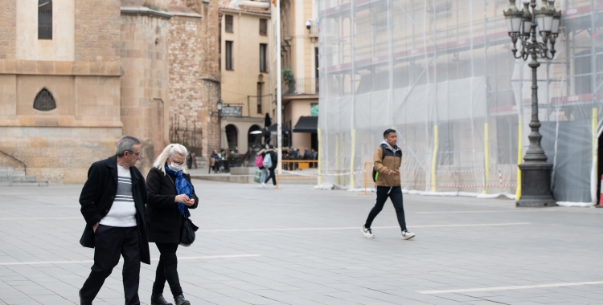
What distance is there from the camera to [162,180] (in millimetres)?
7656

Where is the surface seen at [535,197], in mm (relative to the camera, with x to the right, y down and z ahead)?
(5140, 982, 19859)

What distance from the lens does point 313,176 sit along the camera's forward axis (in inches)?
1486

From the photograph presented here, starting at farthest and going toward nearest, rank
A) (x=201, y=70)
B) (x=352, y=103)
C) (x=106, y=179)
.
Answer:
(x=201, y=70)
(x=352, y=103)
(x=106, y=179)

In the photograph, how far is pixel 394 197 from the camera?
43.1ft

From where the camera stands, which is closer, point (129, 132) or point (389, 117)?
point (389, 117)

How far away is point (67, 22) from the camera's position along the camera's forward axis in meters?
32.1

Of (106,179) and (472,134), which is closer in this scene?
(106,179)

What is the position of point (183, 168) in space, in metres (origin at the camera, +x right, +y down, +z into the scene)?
(-1.01, 0.14, 7.76)

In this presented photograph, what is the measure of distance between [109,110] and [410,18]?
459 inches

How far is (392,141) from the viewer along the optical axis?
13156 millimetres

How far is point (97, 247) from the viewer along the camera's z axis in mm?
6848

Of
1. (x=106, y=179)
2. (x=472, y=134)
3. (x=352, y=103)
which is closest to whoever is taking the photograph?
(x=106, y=179)

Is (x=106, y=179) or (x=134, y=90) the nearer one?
(x=106, y=179)

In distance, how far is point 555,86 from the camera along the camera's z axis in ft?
68.5

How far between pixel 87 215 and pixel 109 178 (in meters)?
0.33

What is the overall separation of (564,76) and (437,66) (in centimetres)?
570

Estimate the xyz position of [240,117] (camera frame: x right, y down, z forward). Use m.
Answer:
(-5.10, -2.94, 75.75)

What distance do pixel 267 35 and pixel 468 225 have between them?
63.7m

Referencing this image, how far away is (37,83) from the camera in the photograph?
31594 millimetres

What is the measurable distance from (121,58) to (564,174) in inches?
731

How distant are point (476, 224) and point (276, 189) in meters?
16.1

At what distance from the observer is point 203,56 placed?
208 feet
